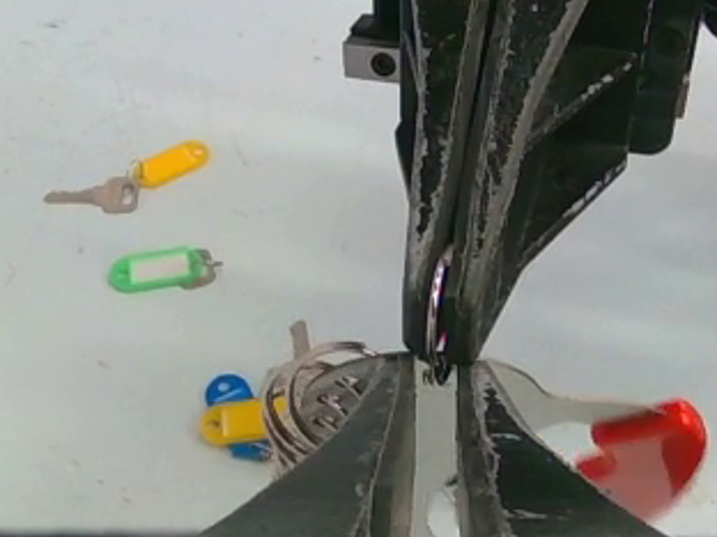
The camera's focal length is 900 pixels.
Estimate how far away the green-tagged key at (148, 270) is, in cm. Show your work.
Actual span ≈ 5.8 cm
Edge pixels: (108, 273), (218, 265)
Span in pixels = sqrt((218 - 108)^2 + (273 - 265)^2) = 110 px
Depth = focal length * actual span / span in pixels = 900 * 5.8 / 110 = 47.5 cm
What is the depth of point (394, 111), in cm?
58.6
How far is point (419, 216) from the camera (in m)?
0.14
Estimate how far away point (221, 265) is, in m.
0.50
